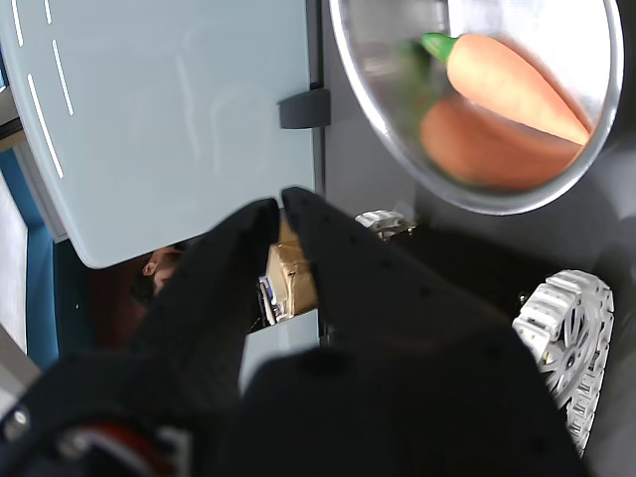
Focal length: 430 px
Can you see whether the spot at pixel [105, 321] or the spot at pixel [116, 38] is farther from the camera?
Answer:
The spot at pixel [105, 321] is more distant.
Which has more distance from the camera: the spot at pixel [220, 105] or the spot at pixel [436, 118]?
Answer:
The spot at pixel [220, 105], it's more distant.
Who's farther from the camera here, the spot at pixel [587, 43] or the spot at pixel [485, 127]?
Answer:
Looks like the spot at pixel [485, 127].
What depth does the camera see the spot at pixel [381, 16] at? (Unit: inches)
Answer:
Roughly 10.8 inches.
